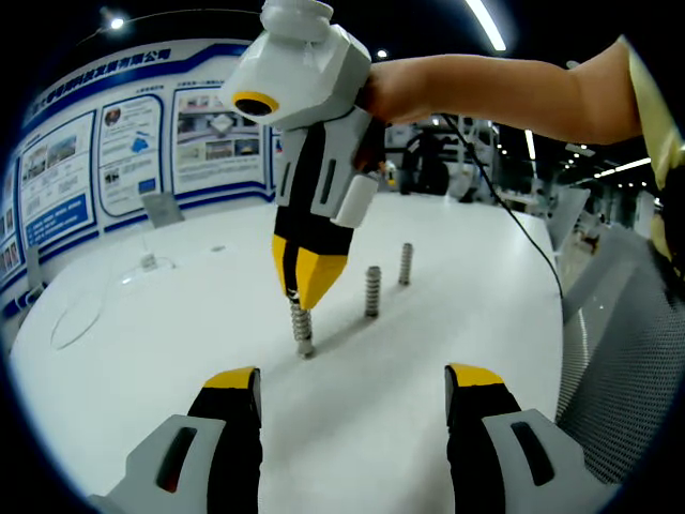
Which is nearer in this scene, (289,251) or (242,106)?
(242,106)

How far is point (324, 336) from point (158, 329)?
0.682 ft

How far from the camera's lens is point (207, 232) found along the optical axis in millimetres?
590

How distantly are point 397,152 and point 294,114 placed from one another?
2712 mm

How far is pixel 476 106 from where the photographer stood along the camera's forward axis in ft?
0.412

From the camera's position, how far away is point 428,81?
111mm

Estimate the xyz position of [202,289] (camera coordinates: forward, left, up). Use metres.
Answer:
(0.289, 0.219, -0.040)

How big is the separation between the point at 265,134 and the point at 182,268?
81.93 inches

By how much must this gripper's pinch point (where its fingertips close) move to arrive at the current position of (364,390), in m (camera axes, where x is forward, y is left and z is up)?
(0.042, -0.009, -0.041)

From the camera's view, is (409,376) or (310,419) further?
(409,376)

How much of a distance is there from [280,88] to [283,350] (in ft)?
0.668

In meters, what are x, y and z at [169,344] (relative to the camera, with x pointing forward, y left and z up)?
(0.178, 0.194, -0.088)

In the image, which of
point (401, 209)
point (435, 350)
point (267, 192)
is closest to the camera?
point (435, 350)

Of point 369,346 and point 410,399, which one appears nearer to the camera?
point 410,399

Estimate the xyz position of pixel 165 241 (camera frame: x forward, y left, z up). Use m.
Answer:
(0.527, 0.561, 0.066)

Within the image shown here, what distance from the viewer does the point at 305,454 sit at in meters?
0.104

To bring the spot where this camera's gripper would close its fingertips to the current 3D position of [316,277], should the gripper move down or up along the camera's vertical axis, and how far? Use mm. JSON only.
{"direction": "up", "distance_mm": 49}

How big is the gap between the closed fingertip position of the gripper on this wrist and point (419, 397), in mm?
75

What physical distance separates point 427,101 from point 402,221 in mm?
593

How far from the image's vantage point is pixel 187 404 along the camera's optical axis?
0.121 m

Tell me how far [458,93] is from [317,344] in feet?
0.813

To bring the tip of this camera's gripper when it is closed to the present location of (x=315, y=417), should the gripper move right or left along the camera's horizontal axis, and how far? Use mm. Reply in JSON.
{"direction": "left", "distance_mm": 27}

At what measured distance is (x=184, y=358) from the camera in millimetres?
166

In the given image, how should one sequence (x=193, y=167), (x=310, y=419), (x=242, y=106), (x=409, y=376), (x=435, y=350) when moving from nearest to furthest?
(x=242, y=106), (x=310, y=419), (x=409, y=376), (x=435, y=350), (x=193, y=167)

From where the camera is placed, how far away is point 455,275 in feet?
1.123

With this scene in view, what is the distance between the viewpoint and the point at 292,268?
0.540 feet

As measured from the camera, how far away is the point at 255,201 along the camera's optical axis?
209.6cm
